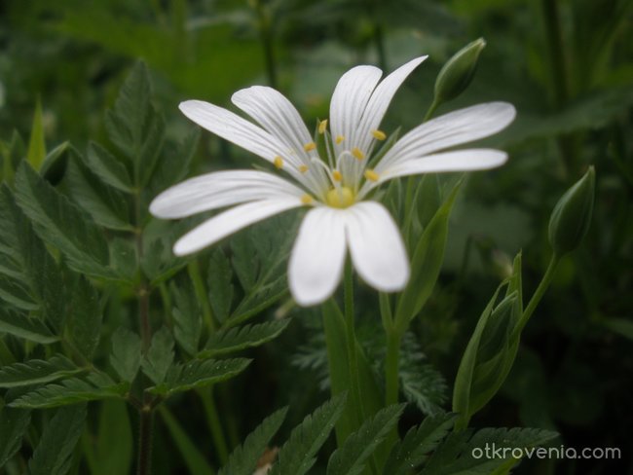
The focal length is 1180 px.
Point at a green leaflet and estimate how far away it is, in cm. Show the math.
Pixel: (62, 224)
Endpoints: (17, 172), (112, 277)
Span in the image = sqrt((112 - 17)^2 + (277 - 172)^2) = 142 px
Actual span: about 1.0 cm
Distance = focal length * actual span / span in the image = 1180 * 1.0 / 142 = 8.3 cm
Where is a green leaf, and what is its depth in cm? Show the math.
Pixel: (426, 264)
Endpoints: (402, 330), (459, 184)
Span in the image = sqrt((459 - 402)^2 + (330 - 184)^2) = 157 px
Actual span: about 1.1 cm
Distance = focal length * actual span / span in the image = 1180 * 1.1 / 157 = 8.3 cm
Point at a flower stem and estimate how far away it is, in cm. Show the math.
Pixel: (352, 346)
Endpoints: (346, 262), (359, 423)
Span in the image = sqrt((359 - 346)^2 + (423 - 262)^2) = 162 px
Actual span: about 1.1 cm
Distance = focal length * actual span / span in the image = 1180 * 1.1 / 162 = 8.0 cm
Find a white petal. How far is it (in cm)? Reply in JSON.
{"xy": [221, 192], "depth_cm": 7.5}
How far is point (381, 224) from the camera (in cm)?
7.0
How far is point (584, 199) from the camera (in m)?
0.080
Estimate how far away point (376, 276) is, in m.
0.066
